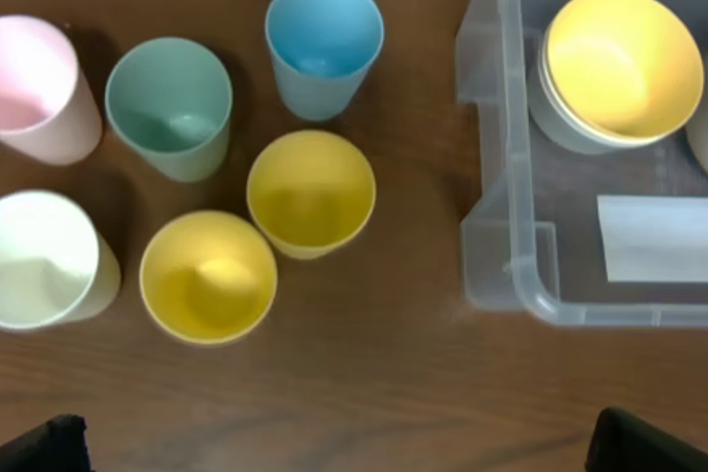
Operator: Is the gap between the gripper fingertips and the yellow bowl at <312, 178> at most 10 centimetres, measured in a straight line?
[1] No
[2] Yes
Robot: [1]
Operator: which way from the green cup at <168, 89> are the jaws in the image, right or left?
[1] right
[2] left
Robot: [1]
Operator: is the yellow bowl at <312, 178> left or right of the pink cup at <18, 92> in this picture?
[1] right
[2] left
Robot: [1]
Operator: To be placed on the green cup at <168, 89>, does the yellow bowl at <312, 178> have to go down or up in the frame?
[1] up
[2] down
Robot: [1]
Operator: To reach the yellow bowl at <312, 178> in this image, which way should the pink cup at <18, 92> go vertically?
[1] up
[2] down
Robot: [2]
